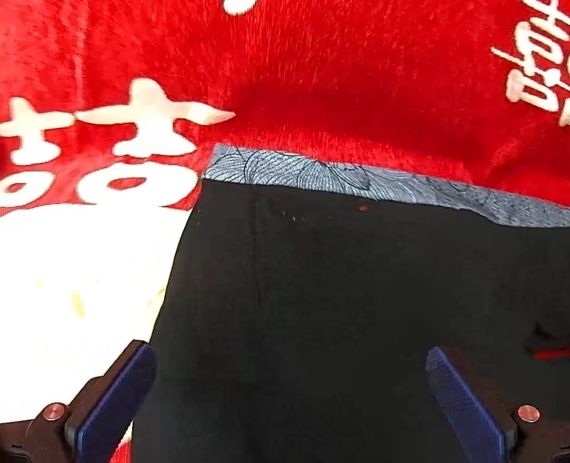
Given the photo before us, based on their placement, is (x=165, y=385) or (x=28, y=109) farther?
(x=28, y=109)

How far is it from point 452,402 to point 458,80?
29.4 centimetres

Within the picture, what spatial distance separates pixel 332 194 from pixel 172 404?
18.4 cm

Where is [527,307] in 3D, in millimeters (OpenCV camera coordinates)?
(195, 58, 202)

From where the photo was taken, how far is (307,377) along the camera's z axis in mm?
165

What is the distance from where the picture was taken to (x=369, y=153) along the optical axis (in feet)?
1.027

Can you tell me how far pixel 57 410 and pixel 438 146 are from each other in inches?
14.53

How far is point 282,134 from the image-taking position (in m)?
0.302

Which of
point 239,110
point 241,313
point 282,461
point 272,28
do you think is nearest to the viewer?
point 282,461

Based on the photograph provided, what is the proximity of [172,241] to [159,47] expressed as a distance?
177mm

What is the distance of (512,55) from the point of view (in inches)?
9.65

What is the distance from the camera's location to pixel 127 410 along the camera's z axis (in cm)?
8.1

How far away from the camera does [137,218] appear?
0.251 m

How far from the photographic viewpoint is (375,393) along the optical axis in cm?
16.0

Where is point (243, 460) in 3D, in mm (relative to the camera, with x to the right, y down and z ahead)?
(-22, 116, 134)

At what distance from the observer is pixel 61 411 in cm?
6.2

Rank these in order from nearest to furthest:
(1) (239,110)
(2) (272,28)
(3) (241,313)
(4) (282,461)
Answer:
(4) (282,461) → (3) (241,313) → (2) (272,28) → (1) (239,110)

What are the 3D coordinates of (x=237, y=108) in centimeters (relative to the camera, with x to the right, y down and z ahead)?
(-4.5, -11.5, 28.6)

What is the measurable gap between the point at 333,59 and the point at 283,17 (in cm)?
5.7

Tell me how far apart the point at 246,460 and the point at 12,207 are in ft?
1.112

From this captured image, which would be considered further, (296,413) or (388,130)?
(388,130)

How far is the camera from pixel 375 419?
0.495 feet

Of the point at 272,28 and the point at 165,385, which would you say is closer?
the point at 165,385
